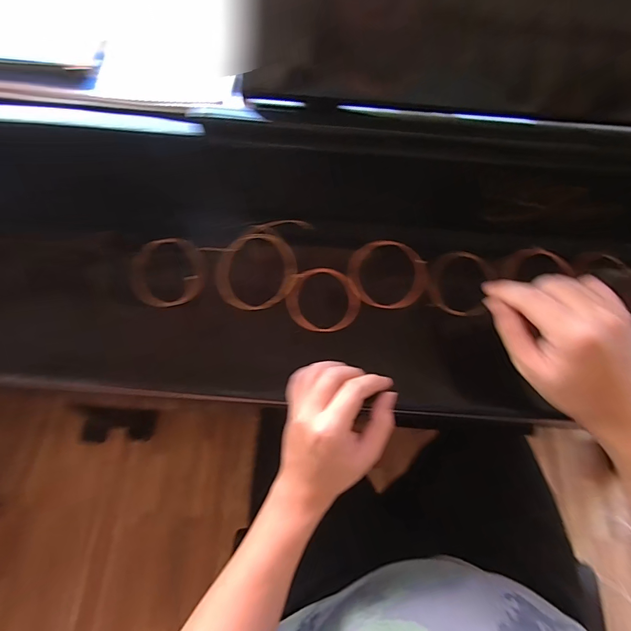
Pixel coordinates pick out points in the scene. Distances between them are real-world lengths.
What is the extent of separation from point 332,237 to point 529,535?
18.33 inches

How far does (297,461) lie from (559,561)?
412mm

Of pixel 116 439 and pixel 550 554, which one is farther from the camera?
pixel 116 439

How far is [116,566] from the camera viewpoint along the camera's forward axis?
0.94 m

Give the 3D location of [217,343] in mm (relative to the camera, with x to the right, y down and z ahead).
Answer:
(-160, 45, 618)

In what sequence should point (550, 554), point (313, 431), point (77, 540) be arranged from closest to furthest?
point (313, 431) → point (550, 554) → point (77, 540)

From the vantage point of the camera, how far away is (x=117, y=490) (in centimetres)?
98.8

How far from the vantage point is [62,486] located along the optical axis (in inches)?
38.04

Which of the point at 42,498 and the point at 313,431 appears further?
the point at 42,498

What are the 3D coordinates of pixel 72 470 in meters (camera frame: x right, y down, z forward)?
(-0.630, 0.403, 0.979)

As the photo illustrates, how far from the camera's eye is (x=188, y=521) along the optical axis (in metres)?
0.98

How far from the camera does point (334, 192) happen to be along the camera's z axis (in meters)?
0.40

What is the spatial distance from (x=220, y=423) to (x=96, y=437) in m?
0.33

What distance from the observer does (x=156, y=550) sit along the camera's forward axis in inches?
37.75

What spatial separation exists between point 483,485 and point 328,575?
0.25 metres

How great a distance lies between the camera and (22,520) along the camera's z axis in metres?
0.95

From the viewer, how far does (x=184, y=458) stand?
40.11 inches

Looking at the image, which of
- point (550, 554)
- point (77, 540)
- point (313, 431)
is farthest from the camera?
point (77, 540)

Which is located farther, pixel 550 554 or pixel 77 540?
pixel 77 540

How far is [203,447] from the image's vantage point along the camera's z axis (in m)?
1.03

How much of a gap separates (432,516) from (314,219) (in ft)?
1.46

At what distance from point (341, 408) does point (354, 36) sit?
1.851ft

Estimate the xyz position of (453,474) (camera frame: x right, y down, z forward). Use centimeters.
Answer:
(20.2, 23.2, 55.3)
